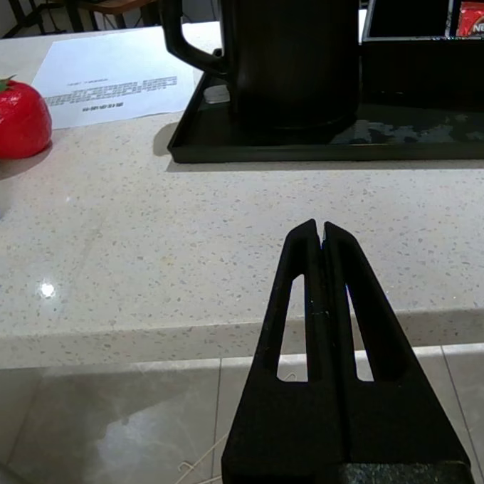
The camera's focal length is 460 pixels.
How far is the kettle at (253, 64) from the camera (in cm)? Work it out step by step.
Physical size ~ 16.2 cm
Opposite edges: (190, 64), (359, 64)
Apparent size = 359 - 190 = 169 px
Distance = focal length * physical size / apparent size = 460 * 16.2 / 169 = 44.1 cm
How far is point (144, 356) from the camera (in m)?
0.31
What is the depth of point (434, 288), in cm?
30.4
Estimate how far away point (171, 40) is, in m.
0.42
